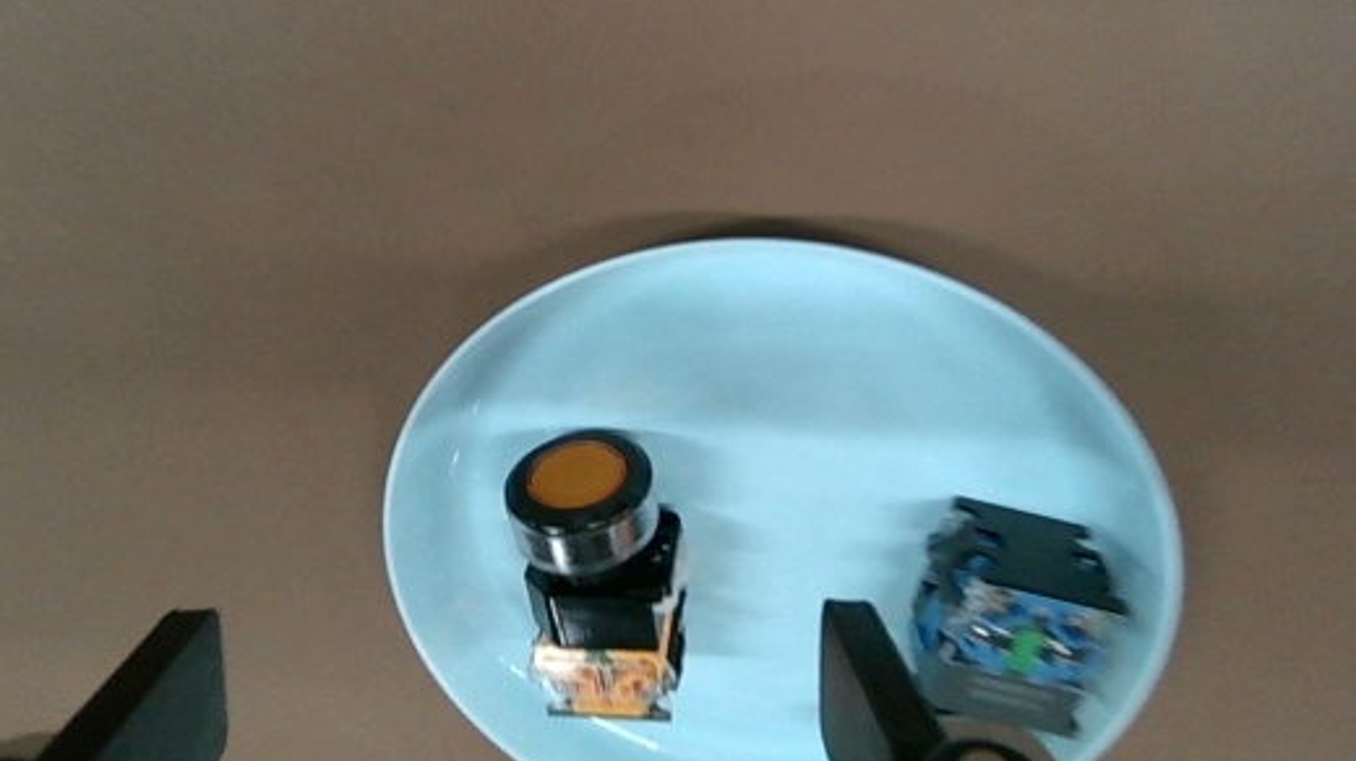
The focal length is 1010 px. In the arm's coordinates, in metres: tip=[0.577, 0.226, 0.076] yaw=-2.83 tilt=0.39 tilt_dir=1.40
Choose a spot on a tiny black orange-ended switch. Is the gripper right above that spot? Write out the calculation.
Tiny black orange-ended switch: pixel (598, 543)
Spot straight below the gripper: (614, 357)
Error right in the picture ≈ 0.001 m
Error up in the picture ≈ -0.029 m
Picture right, in the arm's axes = (cos(yaw), sin(yaw)) = (cos(-2.83), sin(-2.83)) = (-0.952, -0.307)
Picture up, in the arm's axes = (-sin(yaw), cos(yaw)) = (0.307, -0.952)
Move = error right × picture right + error up × picture up = 0.001 × (-0.952, -0.307) + (-0.029) × (0.307, -0.952) = (-0.010, 0.027) m
Target = tip + move = (0.577, 0.226) + (-0.010, 0.027) = (0.567, 0.253) m
Distance to move = √((-0.010)² + 0.027²) = 0.029 m
Lined up (within 0.02 m)? 0.029 ≥ 0.02, so no
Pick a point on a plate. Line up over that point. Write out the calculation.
Plate: pixel (812, 389)
Spot straight below the gripper: (614, 357)
Error right in the picture ≈ 0.046 m
Error up in the picture ≈ -0.004 m
Picture right, in the arm's axes = (cos(yaw), sin(yaw)) = (cos(-2.83), sin(-2.83)) = (-0.952, -0.307)
Picture up, in the arm's axes = (-sin(yaw), cos(yaw)) = (0.307, -0.952)
Move = error right × picture right + error up × picture up = 0.046 × (-0.952, -0.307) + (-0.004) × (0.307, -0.952) = (-0.045, -0.010) m
Target = tip + move = (0.577, 0.226) + (-0.045, -0.010) = (0.532, 0.216) m
Distance to move = √((-0.045)² + (-0.010)²) = 0.046 m
Lined up before the move (within 0.02 m)? 0.046 ≥ 0.02, so no
